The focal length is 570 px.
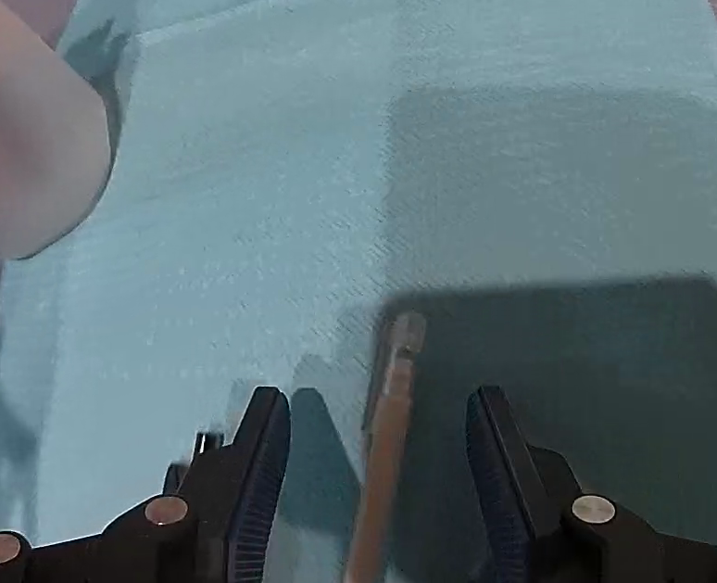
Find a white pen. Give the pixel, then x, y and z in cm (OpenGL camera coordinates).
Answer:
(371, 512), at (0.3, -5.1, -12.5)

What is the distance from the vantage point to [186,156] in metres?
0.172

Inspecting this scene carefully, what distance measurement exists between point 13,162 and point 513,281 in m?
0.145

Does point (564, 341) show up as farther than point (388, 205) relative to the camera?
No

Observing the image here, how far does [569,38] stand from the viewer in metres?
0.145

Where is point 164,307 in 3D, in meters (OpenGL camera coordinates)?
(-0.056, -0.005, -0.159)

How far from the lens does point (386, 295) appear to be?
0.141 metres

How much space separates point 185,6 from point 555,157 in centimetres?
15.0

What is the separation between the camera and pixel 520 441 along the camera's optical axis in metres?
0.096

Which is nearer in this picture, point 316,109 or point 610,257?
point 610,257

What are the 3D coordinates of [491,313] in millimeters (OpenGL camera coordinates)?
(31, -5, -132)

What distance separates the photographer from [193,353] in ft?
0.500

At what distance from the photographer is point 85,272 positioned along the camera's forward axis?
0.172 meters

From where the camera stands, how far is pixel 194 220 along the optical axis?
0.537 ft

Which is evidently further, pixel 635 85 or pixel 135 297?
pixel 135 297

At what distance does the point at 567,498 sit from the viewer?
3.26 inches

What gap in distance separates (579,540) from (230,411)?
0.318ft

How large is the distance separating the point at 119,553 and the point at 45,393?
0.384ft
